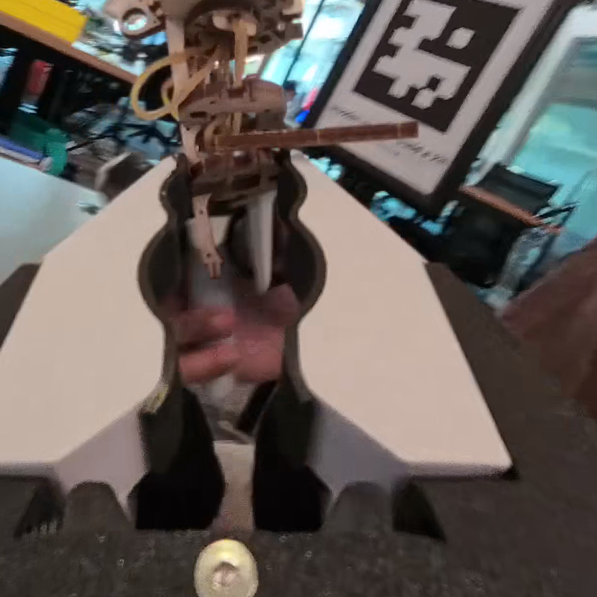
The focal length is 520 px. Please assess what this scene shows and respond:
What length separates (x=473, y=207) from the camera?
2.685 metres

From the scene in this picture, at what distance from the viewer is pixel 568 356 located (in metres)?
0.387

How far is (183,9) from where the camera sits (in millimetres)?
124

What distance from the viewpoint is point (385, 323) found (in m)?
0.087

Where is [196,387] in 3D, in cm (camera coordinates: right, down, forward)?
(-5.6, 4.5, 28.4)

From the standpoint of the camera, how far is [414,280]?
0.096 meters

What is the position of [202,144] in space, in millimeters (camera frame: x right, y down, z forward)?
(-25, -40, 127)

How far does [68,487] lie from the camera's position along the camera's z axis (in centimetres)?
6.5

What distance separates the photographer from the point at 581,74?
15.043 ft

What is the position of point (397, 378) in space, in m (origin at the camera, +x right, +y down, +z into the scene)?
(0.013, 0.010, 0.079)

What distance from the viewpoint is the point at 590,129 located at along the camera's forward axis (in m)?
4.502

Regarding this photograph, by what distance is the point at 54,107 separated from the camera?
245.7 cm
